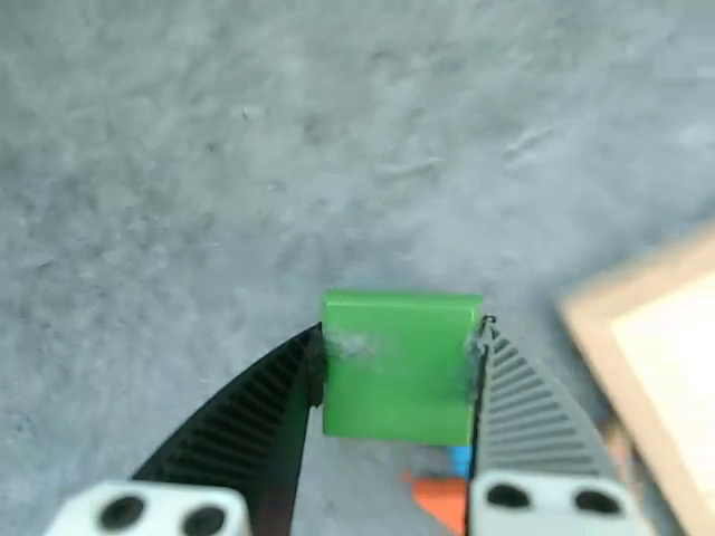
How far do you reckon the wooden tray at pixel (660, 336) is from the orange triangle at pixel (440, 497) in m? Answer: about 0.077 m
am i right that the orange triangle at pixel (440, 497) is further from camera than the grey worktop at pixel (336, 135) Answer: yes
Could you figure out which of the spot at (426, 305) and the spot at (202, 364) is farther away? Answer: the spot at (202, 364)
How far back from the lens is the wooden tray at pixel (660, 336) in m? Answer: about 0.132 m
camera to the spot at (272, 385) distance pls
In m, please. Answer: about 0.105 m
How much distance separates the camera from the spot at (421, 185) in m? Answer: about 0.123 m
